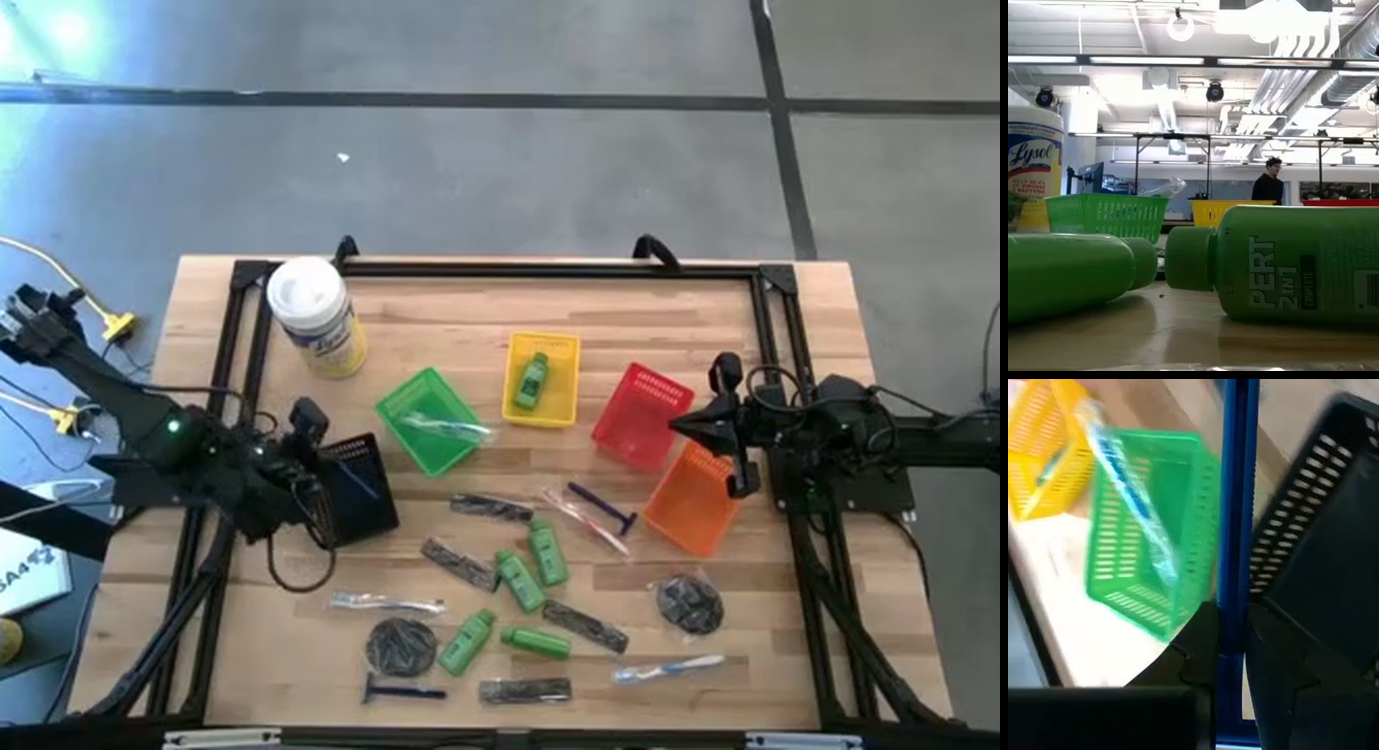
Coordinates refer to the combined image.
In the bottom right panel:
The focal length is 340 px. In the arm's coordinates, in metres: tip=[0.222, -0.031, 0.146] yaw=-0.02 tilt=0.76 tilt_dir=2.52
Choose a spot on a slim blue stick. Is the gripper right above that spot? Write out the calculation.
Slim blue stick: at (1230, 502)
Where the gripper would land: (1351, 604)
Offset right in the image: about 0.010 m, after correcting for the viewing angle (in raw pixels, the point is left of the landing spot)
Offset up in the image: about 0.035 m
Image right, in the arm's axes = (cos(yaw), sin(yaw)) = (cos(-0.02), sin(-0.02)) = (1.000, -0.020)
Image up, in the arm's axes = (-sin(yaw), cos(yaw)) = (0.020, 1.000)
Move = offset right * image right + offset up * image up = 0.010 * (1.000, -0.020) + 0.035 * (0.020, 1.000) = (0.011, 0.035) m
New position = tip + move = (0.222, -0.031) + (0.011, 0.035) = (0.233, 0.004) m
Distance to move = sqrt(0.011^2 + 0.035^2) = 0.037 m
Lined up (within 0.02 m)? 0.037 >= 0.02, so no
